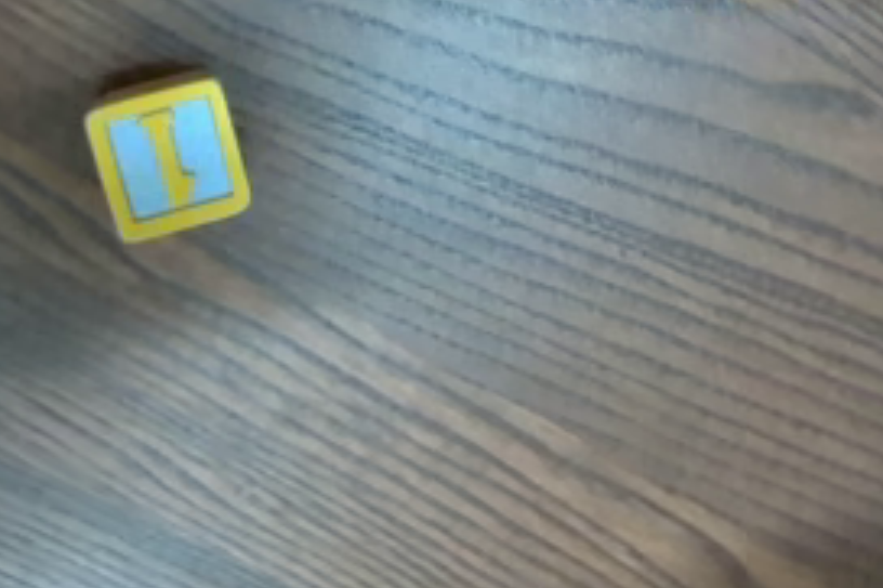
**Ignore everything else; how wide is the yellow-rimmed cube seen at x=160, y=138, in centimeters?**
About 2.9 centimeters.

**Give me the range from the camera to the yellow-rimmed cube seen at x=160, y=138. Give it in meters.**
Maybe 0.224 meters.

